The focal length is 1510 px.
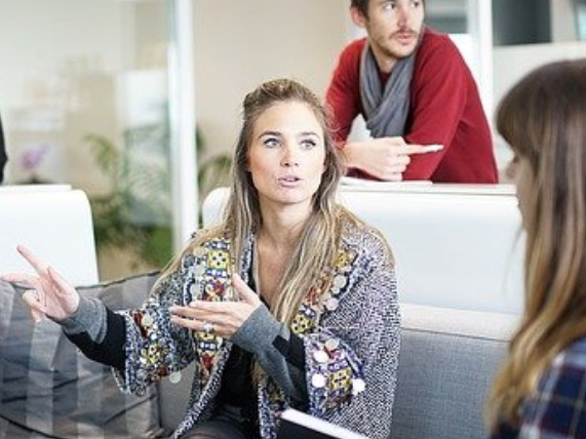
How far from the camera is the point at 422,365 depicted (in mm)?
2852

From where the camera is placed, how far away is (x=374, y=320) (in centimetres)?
265

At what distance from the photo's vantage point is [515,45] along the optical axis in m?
7.08

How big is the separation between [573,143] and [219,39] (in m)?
7.66

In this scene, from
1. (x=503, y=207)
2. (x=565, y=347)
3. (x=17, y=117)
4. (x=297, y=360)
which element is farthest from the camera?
(x=17, y=117)

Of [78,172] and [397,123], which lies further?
[78,172]

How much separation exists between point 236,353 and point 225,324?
275mm

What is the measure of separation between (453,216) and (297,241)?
43 cm

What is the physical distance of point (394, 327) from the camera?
2.68 meters

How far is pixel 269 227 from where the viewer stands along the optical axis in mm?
2872

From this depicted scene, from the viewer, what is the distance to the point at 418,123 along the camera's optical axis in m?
3.88

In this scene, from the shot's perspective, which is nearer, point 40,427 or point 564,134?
point 564,134

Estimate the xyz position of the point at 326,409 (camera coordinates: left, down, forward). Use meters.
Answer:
(-0.06, 0.33, 2.60)

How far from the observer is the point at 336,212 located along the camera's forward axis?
2827 mm

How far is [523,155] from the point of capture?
168 cm

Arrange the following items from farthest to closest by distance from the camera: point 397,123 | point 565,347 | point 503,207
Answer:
point 397,123 > point 503,207 > point 565,347

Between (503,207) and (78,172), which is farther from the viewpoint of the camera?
(78,172)

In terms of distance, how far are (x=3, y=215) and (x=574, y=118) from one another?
94.4 inches

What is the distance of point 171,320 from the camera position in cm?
278

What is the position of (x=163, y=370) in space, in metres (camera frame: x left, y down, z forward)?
(0.24, 0.29, 2.86)

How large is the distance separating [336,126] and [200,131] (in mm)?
5246

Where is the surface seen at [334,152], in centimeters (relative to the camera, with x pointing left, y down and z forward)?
(-8, -13, 286)

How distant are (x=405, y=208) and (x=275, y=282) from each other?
0.51m
